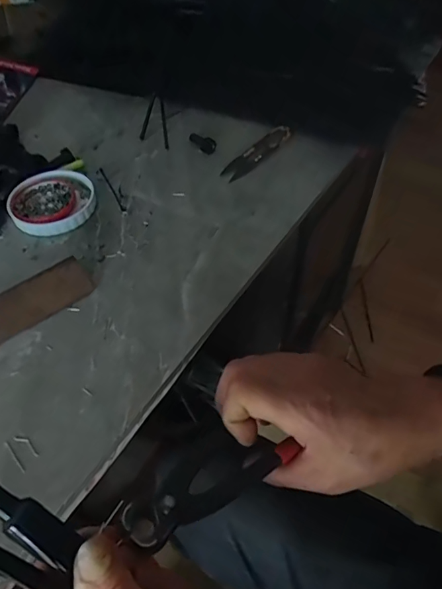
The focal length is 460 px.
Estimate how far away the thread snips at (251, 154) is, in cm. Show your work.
Edges: (223, 176), (286, 126)
Physical span ~ 9.5 cm
Span in pixels = sqrt((286 - 223)**2 + (176 - 126)**2) = 80 px
Distance = focal length * physical span / span in pixels = 460 * 9.5 / 80 = 54.6 cm
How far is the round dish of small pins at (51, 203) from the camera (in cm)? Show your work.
Edges: (6, 203), (96, 203)
Physical span ~ 9.6 cm
Span in pixels = 96 - 6 = 90 px
Distance = focal length * physical span / span in pixels = 460 * 9.6 / 90 = 49.1 cm
